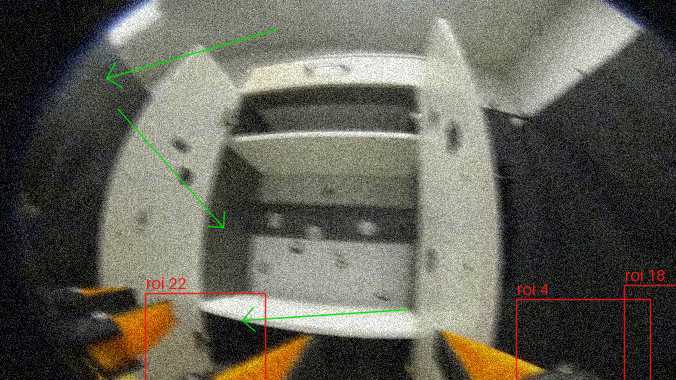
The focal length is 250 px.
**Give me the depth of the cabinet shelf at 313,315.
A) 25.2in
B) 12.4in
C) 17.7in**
C) 17.7in

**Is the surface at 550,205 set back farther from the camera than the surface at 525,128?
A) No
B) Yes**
A) No

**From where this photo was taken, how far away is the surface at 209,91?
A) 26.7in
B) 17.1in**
B) 17.1in

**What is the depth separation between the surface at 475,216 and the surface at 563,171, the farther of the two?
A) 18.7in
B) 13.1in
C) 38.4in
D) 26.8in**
A) 18.7in

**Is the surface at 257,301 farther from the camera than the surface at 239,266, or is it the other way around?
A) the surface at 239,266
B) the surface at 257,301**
A) the surface at 239,266

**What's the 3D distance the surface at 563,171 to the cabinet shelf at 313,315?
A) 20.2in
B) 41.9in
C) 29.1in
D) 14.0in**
B) 41.9in

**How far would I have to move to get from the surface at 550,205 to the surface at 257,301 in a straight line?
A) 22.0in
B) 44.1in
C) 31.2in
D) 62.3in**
B) 44.1in

